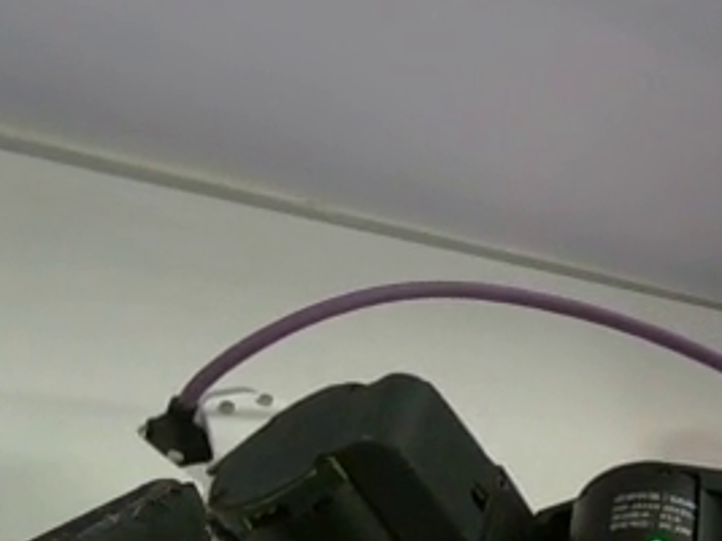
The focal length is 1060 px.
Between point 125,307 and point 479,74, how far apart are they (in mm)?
334

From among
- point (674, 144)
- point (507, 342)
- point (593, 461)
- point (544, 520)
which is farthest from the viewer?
point (674, 144)

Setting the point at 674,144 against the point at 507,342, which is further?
the point at 674,144

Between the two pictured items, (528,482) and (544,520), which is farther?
(528,482)

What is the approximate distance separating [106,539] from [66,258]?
1.904ft

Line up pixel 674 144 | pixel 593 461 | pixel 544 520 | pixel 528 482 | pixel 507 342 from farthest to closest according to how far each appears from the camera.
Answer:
1. pixel 674 144
2. pixel 507 342
3. pixel 593 461
4. pixel 528 482
5. pixel 544 520

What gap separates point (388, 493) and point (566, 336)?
1.950 feet

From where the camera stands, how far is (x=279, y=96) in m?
0.814

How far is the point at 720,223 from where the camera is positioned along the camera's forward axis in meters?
1.011

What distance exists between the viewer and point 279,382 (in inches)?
26.58

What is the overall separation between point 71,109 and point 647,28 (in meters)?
0.434

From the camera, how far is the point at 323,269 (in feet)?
2.583

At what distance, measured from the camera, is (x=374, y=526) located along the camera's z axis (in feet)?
0.949

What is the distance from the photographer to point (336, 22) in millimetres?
783

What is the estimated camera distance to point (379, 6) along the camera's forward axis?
0.782 m

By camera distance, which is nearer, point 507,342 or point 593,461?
point 593,461

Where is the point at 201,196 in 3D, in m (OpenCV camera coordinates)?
(-0.109, -0.050, 0.791)

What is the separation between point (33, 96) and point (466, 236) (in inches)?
14.38

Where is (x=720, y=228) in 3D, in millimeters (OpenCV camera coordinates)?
(354, -43, 1014)

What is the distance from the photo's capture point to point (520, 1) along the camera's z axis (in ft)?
2.627

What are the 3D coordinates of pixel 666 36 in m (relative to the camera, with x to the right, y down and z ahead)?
(0.246, -0.189, 0.847)

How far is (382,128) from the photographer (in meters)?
0.854
